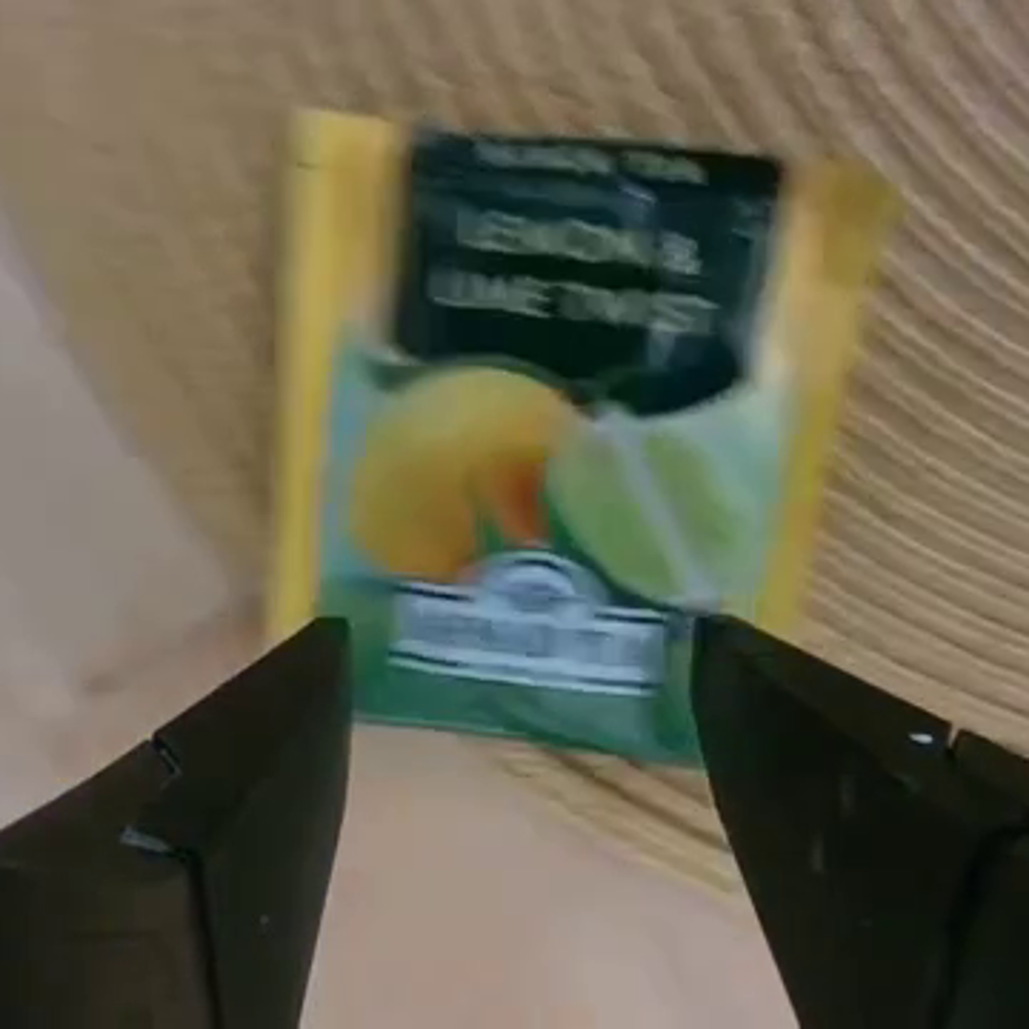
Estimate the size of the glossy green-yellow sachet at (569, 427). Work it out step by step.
Actual size ≈ 7.3 cm
Opposite edges: (539, 738), (597, 141)
Apparent size = √((597 - 539)² + (738 - 141)²) = 600 px
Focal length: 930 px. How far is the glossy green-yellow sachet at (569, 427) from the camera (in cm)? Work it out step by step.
Distance = focal length × actual size / apparent size = 930 × 7.3 / 600 = 11.3 cm
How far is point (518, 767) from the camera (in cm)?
13.2
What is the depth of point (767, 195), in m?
0.104
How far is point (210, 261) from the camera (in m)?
0.117
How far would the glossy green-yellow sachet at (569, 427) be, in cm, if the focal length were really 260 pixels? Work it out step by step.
Distance = focal length × actual size / apparent size = 260 × 7.3 / 600 = 3.2 cm
